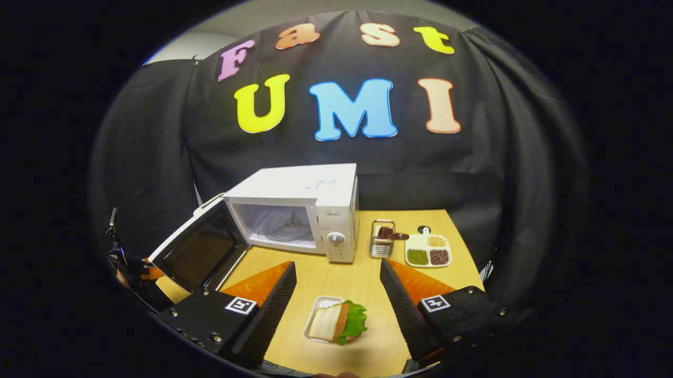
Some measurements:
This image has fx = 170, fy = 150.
Operator: whats closer to the camera the spot at pixel (268, 295) or the metal basket located at (382, 243)
Answer in JSON.
Robot: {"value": "spot at pixel (268, 295)"}
Operator: How far from the metal basket located at (382, 243) is the divided dish located at (428, 251) in cm? Answer in JSON.
Robot: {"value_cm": 17}
Operator: Depth of the divided dish located at (428, 251) from the viewer in cm? Answer in JSON.
Robot: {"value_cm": 47}
Operator: What's the distance from my viewpoint to the spot at pixel (219, 207) in cm? Answer in JSON.
Robot: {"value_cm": 43}
